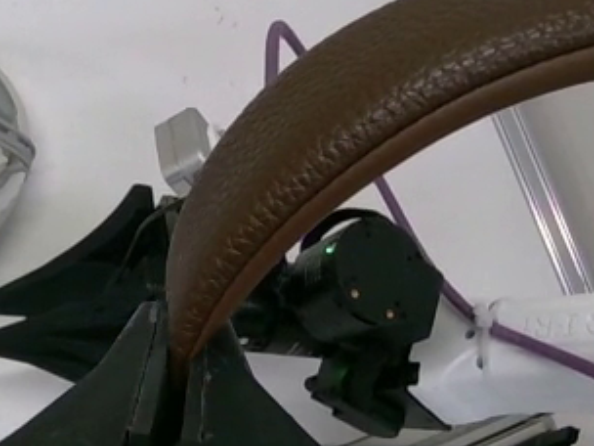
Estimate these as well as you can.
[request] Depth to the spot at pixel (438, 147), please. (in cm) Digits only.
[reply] 80.6
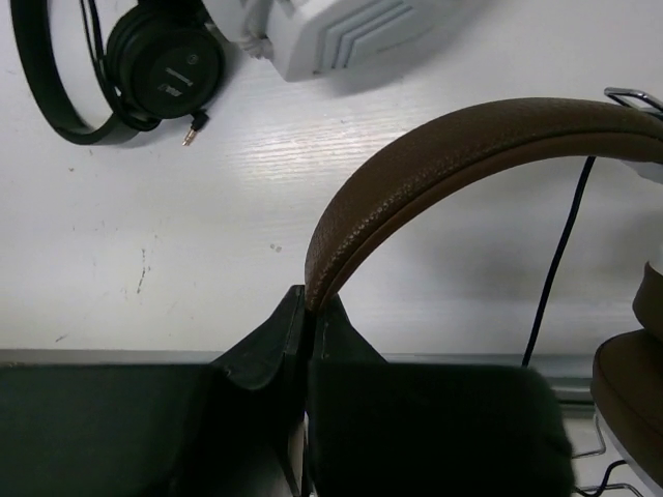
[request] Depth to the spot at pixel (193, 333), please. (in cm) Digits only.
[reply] 33.6
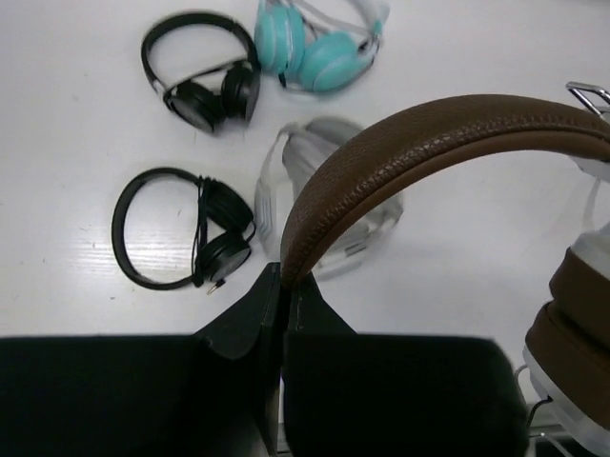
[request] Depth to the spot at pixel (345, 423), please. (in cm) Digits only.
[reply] 3.0
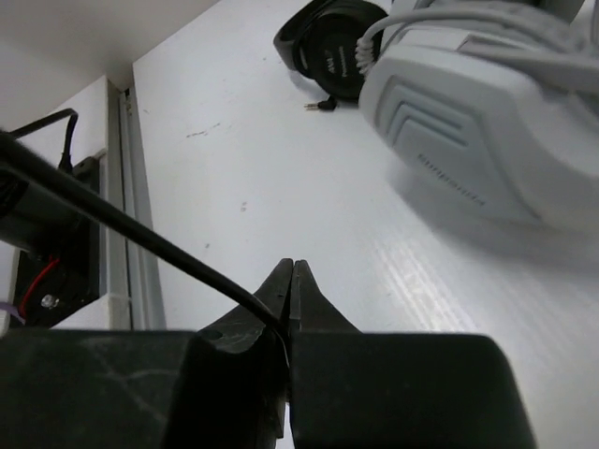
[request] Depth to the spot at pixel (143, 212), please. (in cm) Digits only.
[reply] 34.4
